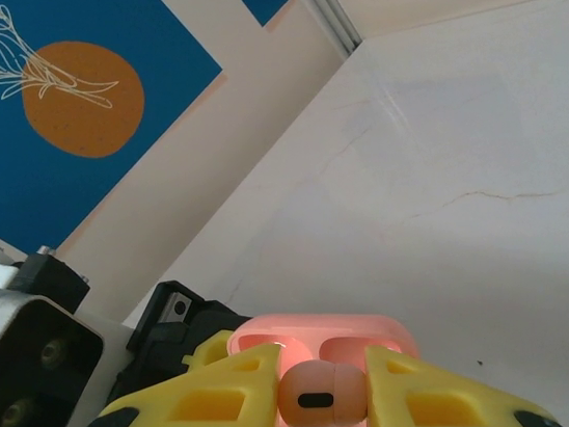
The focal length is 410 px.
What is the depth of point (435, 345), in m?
0.287
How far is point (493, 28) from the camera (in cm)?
50.5
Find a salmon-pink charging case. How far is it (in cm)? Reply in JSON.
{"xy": [326, 337], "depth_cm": 11.2}
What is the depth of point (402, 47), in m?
0.631
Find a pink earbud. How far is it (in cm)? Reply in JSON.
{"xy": [322, 399], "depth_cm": 8.0}
